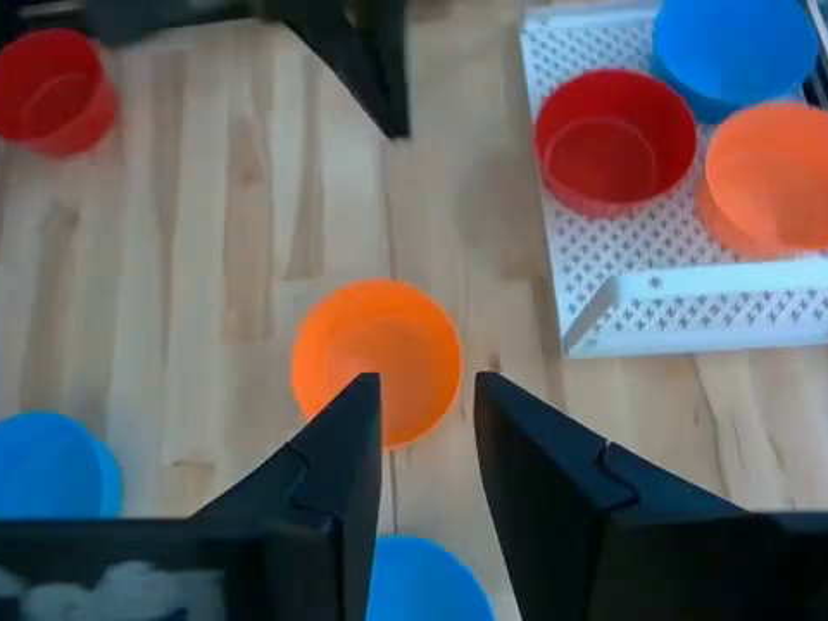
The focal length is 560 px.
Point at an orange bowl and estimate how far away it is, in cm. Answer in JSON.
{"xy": [376, 359], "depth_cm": 43.1}
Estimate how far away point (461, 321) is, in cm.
43.6
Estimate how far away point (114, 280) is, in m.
0.476
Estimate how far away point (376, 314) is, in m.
0.434
